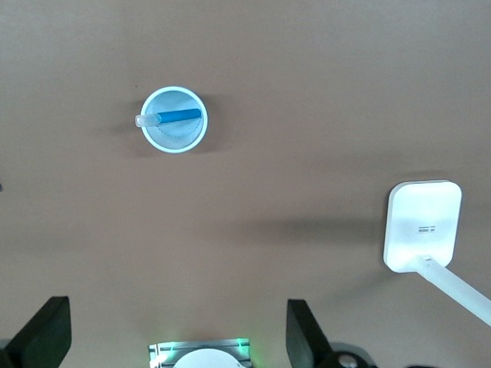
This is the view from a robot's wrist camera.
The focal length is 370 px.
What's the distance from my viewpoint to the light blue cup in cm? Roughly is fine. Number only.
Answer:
59
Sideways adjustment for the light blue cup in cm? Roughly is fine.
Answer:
left: 3
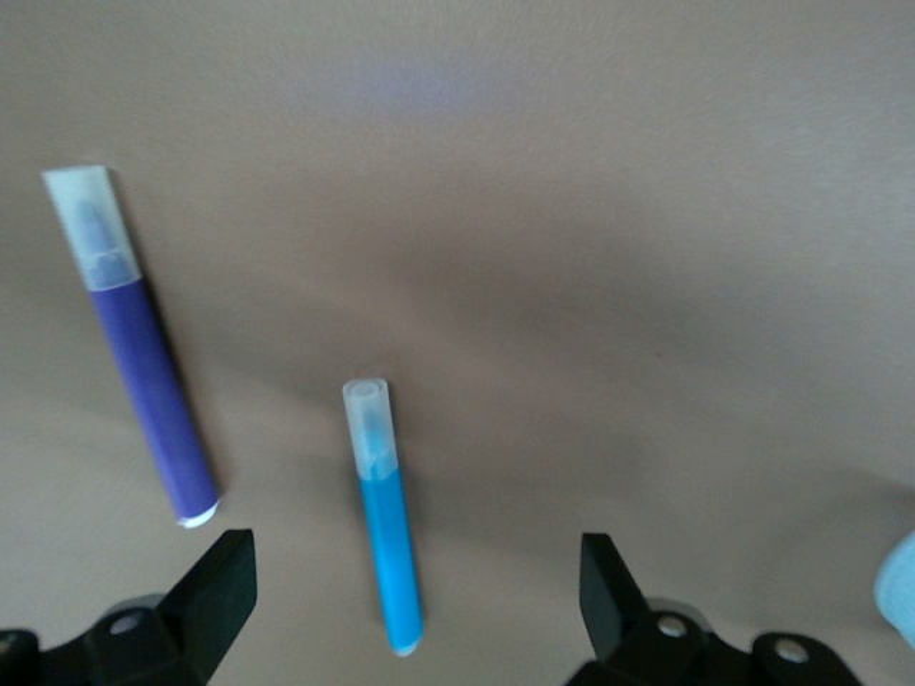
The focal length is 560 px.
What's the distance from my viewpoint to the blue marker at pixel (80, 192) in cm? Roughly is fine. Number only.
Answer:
16
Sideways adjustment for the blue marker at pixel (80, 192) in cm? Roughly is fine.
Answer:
left: 10
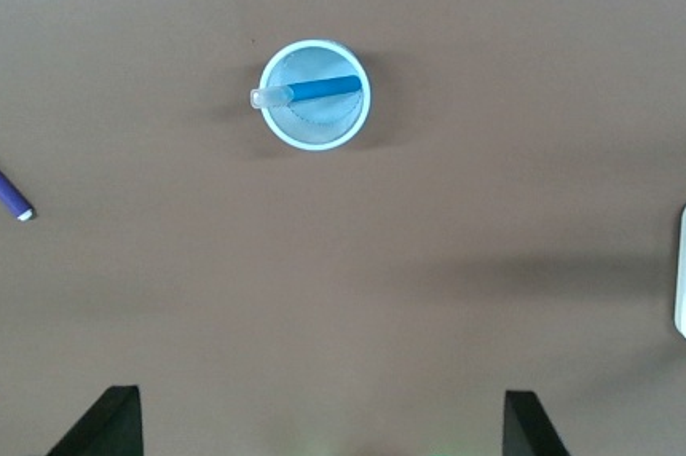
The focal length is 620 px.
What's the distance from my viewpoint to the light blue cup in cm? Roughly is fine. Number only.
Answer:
58
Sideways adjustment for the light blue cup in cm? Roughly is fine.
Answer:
left: 4
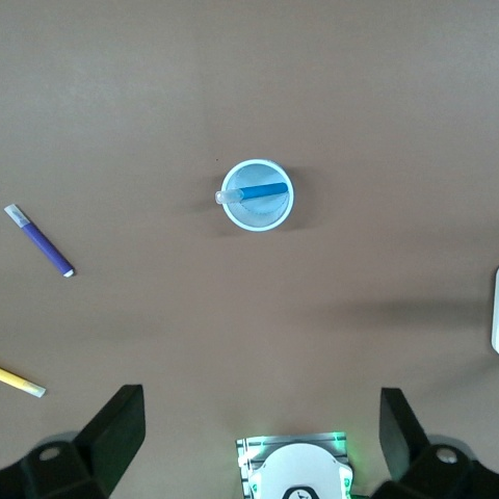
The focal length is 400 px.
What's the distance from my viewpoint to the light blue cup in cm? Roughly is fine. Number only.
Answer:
59
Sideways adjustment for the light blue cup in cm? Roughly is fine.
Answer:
left: 3
